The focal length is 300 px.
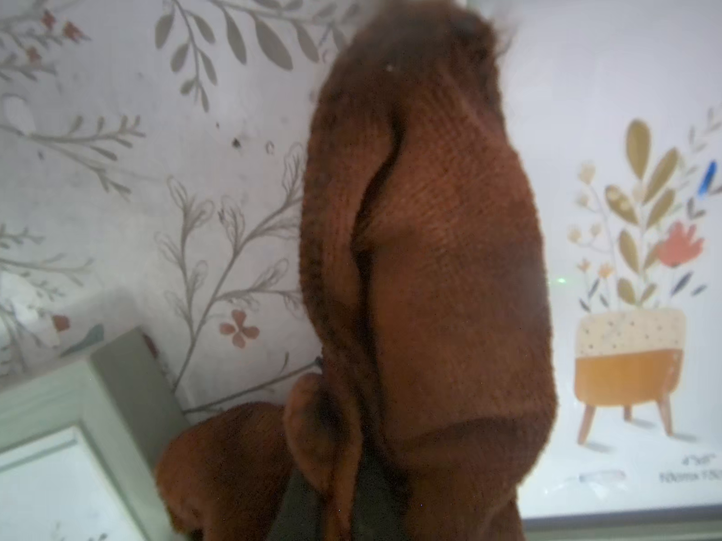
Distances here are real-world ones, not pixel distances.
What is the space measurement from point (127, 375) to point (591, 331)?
0.146 m

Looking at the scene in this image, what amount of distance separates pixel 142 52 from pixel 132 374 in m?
0.090

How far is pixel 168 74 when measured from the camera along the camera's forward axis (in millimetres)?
83

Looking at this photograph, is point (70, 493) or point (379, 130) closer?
point (379, 130)

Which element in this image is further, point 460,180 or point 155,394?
point 155,394

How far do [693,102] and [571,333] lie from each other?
66 mm

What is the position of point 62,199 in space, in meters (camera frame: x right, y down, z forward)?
(-0.094, -0.021, 0.089)

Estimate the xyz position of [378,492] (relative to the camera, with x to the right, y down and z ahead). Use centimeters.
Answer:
(0.3, 4.4, 6.5)

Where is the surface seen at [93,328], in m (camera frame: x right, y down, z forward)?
(-0.090, 0.018, 0.097)

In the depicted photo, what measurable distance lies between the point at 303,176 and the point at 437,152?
3.9 centimetres

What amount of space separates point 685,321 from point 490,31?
10.1 cm

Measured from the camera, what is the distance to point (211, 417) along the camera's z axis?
9.6 cm

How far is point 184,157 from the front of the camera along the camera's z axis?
0.088 metres

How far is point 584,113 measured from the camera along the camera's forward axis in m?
0.086

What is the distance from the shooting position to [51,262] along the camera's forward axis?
9.3cm

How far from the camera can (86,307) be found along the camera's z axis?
9.6 centimetres

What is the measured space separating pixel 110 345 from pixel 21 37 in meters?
0.087

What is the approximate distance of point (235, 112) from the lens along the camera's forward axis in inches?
3.37

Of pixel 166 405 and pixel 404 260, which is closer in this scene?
pixel 404 260

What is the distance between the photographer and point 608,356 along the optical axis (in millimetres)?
102

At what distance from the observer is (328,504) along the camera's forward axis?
0.219ft
